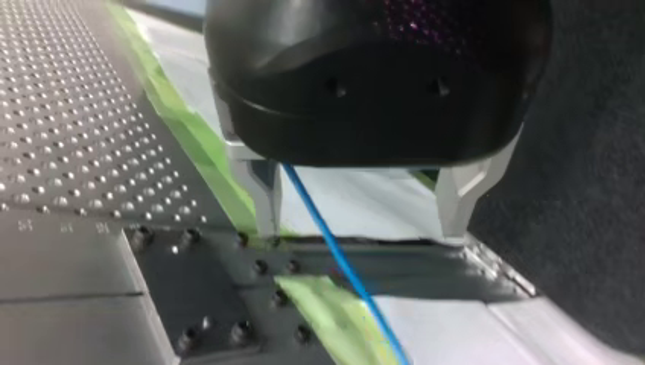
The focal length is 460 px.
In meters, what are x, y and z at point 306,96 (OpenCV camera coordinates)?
(-0.004, -0.019, 0.085)

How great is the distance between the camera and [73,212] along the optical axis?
0.278 meters

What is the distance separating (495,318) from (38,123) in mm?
414

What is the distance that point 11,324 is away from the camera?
0.645 feet

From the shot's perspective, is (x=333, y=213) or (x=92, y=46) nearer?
(x=333, y=213)

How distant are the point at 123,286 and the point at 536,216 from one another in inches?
17.31

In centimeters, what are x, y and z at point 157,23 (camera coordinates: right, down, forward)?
(-29.1, -29.7, 79.4)

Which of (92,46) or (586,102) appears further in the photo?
(92,46)

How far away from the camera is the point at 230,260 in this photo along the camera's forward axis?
1.012 feet

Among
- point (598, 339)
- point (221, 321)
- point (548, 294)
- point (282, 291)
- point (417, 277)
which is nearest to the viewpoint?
point (221, 321)

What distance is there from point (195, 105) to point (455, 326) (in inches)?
14.40

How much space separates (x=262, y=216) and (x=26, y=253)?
0.467 feet

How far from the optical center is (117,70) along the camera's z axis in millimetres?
507

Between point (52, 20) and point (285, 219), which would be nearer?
point (285, 219)

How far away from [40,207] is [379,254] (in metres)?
0.279

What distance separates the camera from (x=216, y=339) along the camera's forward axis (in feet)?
0.782

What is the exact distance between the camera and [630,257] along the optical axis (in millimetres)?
453

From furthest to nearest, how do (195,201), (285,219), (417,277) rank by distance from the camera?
(417,277), (285,219), (195,201)

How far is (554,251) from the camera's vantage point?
507 mm

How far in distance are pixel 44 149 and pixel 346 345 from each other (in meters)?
0.243

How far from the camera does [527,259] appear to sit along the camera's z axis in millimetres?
526

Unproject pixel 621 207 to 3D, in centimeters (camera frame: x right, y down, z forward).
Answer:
(29.1, 1.1, 46.0)

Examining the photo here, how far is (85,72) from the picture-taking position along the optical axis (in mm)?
464
